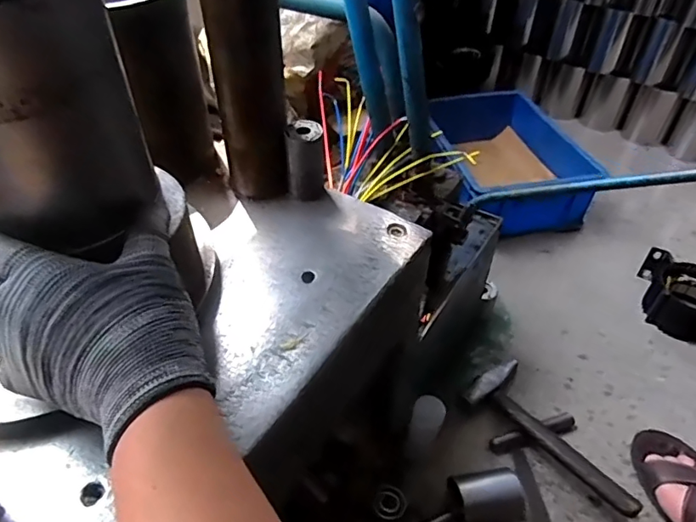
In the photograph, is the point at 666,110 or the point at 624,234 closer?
the point at 624,234

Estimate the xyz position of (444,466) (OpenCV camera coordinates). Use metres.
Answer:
(0.145, 0.309, 0.791)

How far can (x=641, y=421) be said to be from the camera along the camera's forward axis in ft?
2.81

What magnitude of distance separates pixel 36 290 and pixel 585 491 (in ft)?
2.56

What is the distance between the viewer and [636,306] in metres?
1.05

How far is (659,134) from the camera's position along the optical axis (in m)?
1.45

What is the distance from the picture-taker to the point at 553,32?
148.0cm

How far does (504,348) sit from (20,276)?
825mm

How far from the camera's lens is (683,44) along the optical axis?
1.30 m

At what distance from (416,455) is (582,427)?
0.28 m

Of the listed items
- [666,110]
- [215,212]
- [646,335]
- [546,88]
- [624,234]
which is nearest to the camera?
[215,212]

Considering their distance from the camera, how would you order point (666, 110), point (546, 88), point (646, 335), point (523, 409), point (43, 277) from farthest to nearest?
point (546, 88), point (666, 110), point (646, 335), point (523, 409), point (43, 277)

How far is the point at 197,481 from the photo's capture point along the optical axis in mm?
224

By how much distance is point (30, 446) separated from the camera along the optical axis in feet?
1.15

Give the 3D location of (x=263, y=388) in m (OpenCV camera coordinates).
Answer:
(-0.062, 0.093, 0.379)

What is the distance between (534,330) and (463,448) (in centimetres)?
29.2

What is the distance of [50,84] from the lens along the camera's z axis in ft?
0.87

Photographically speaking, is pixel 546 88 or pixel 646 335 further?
pixel 546 88

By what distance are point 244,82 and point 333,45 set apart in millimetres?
315

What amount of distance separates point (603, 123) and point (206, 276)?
1475 millimetres

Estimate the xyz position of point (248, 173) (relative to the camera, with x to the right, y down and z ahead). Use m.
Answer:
(-0.100, -0.088, 0.523)

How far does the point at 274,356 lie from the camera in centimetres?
40.0

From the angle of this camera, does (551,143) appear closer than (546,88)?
Yes
